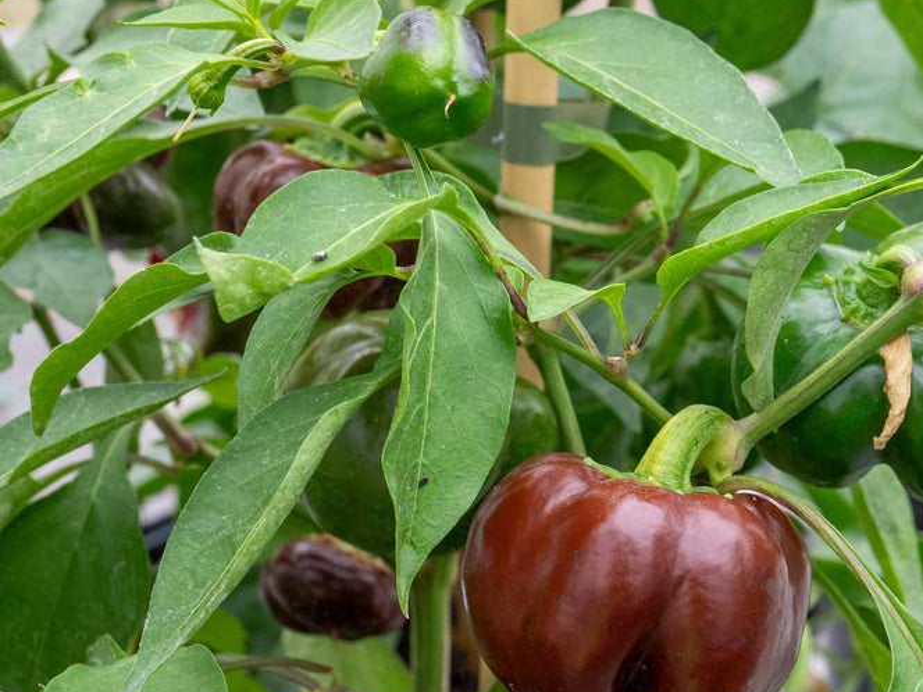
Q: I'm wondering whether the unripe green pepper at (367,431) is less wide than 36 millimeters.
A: No
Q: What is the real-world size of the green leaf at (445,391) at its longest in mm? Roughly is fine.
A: 90
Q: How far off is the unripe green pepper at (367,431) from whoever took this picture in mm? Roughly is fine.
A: 558
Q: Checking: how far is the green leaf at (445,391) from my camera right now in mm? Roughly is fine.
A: 457
